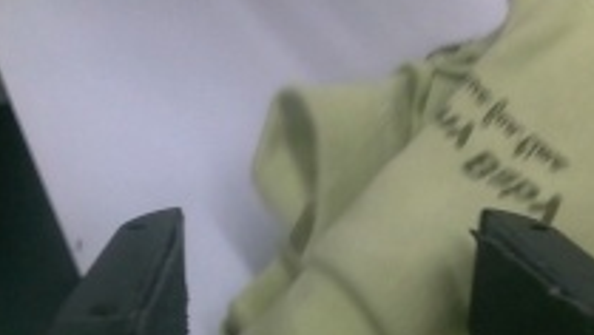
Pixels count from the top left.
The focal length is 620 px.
depth of point (461, 194) (centimeters):
12.8
depth to point (581, 316) (centimeters):
7.0
depth reading for point (135, 100) (centimeters):
18.8
spatial distance point (558, 18) to point (135, 100) (centimeters):
11.8
